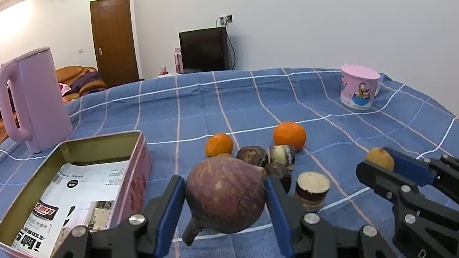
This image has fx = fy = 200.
What's the depth of the big round purple fruit in this frame?

Approx. 9.9cm

From this photo, how wide is the big round purple fruit?

Approx. 4.2cm

Seen from the camera, which is farther off, the pink cartoon cup or the dark stem?

The pink cartoon cup

